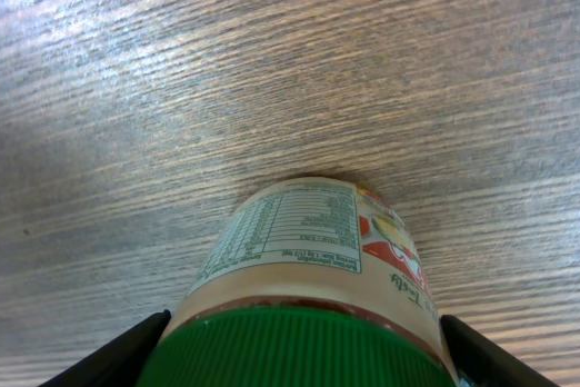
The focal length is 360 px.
(1) fingers to the green lid at 261,354 how far
Solution: about 4.2 centimetres
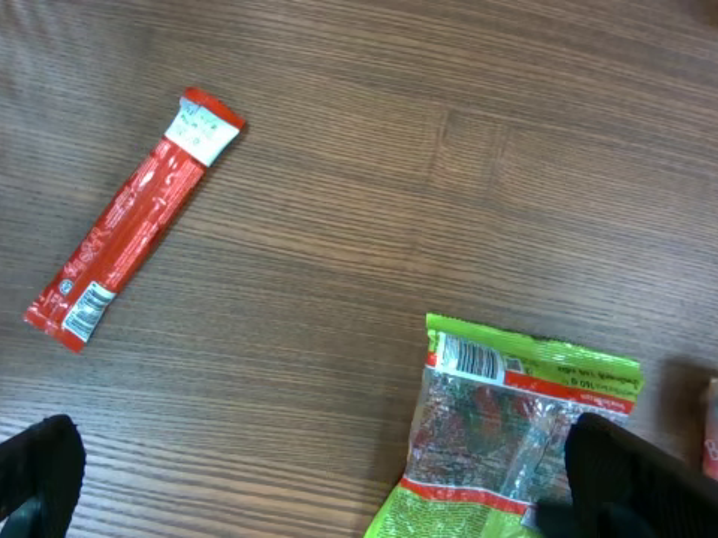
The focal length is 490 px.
(2) fingers to the red-and-white packet at 65,313 how far
Solution: about 20.9 centimetres
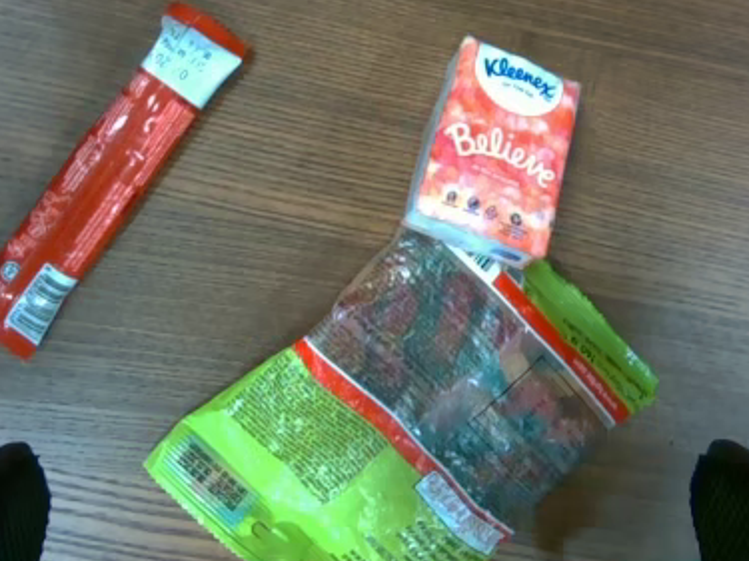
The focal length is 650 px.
(3) fingers to the red stick packet at 8,304 how far
Solution: about 21.1 centimetres
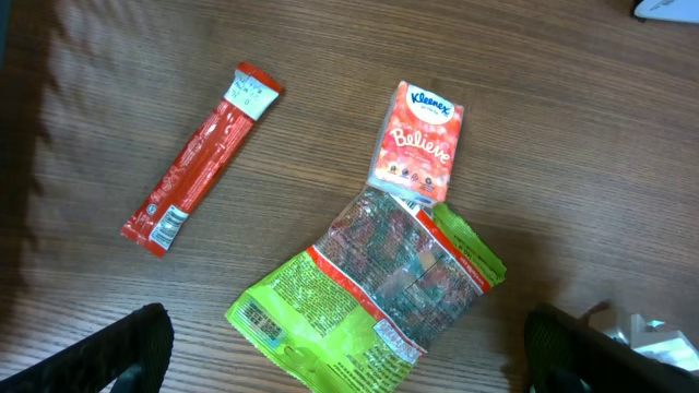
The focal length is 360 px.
(4) fingers to the red stick packet at 151,227 how far
Solution: about 21.1 centimetres
